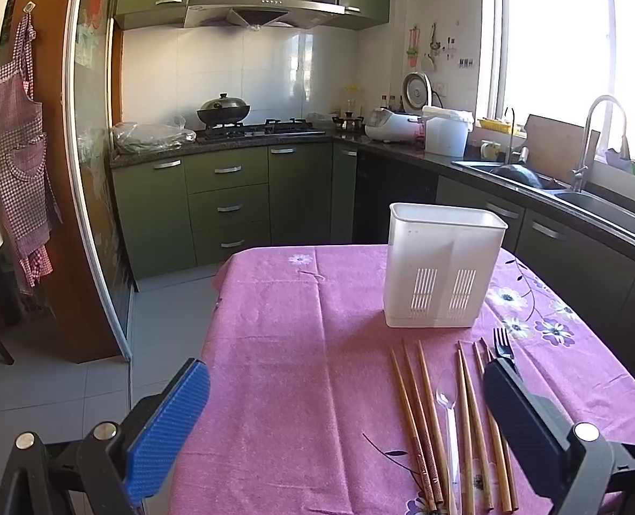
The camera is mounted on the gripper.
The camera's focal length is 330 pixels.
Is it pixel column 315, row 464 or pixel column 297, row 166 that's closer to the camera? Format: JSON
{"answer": "pixel column 315, row 464"}
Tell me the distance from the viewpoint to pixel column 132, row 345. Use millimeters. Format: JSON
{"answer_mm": 1371}
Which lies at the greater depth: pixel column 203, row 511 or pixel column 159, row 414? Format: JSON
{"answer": "pixel column 203, row 511"}
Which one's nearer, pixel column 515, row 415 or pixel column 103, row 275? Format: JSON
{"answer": "pixel column 515, row 415"}
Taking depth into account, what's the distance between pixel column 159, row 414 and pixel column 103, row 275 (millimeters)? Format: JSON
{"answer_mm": 1393}
